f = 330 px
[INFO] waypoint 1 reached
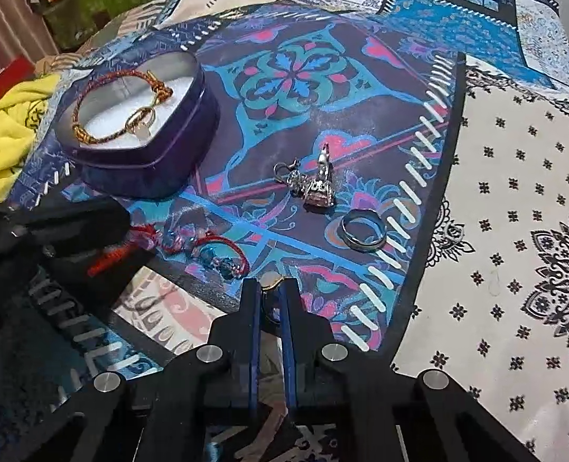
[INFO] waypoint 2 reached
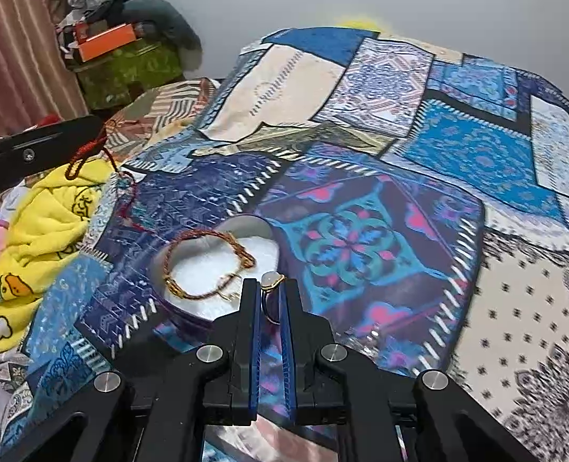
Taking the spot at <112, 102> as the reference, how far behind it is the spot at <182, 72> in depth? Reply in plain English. How much farther the spot at <182, 72> is than the spot at <112, 102> from the camera: 25.9 cm.
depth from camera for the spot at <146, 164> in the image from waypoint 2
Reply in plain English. The distance from the camera to the spot at <146, 164> in the image from waypoint 2 is 44.2 cm.
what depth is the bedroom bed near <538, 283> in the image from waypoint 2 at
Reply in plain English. The bedroom bed near <538, 283> in the image from waypoint 2 lies at roughly 20.3 cm from the camera.
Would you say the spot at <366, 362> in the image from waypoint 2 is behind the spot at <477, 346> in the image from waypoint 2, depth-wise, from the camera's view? No
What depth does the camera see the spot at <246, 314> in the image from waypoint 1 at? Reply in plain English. The distance between the lens and the spot at <246, 314> in the image from waypoint 1 is 9.9 cm.
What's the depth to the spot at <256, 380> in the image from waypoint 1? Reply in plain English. From where the picture was taken, the spot at <256, 380> in the image from waypoint 1 is about 7.6 cm away.
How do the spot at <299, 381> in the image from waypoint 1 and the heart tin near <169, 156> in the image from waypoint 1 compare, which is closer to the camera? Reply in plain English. Checking the spot at <299, 381> in the image from waypoint 1 against the heart tin near <169, 156> in the image from waypoint 1, the one with less depth is the spot at <299, 381> in the image from waypoint 1.
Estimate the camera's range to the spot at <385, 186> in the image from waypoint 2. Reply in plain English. The image puts the spot at <385, 186> in the image from waypoint 2 at a depth of 29.3 cm.
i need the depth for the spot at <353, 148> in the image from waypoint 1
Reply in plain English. The z-distance from the camera to the spot at <353, 148> in the image from waypoint 1 is 16.4 cm.
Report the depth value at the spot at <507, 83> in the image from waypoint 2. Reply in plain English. The range from the camera to the spot at <507, 83> in the image from waypoint 2 is 50.6 cm.
